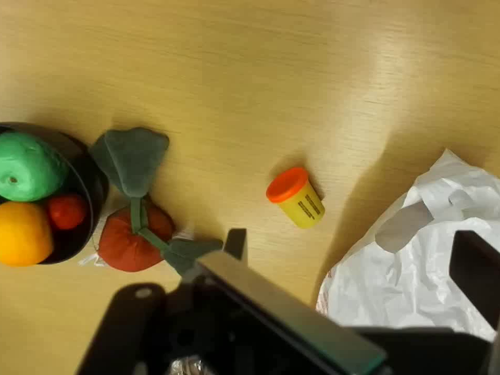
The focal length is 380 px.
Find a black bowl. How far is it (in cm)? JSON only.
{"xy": [92, 200], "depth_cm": 42.6}
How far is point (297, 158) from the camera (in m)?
0.427
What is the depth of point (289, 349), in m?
0.083
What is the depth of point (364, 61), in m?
0.375
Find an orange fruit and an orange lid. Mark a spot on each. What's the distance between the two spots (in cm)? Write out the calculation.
Orange fruit: pixel (20, 235), depth ≈ 41.0 cm
Orange lid: pixel (287, 184), depth ≈ 41.0 cm
Gap across the image ≈ 29.2 cm
Depth gap = 41.0 - 41.0 = 0.0 cm
Total distance = √(gap across the image² + depth gap²) = √(29.2² + 0.0²) = 29.2 cm
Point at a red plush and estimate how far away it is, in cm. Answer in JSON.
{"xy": [133, 237], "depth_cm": 42.6}
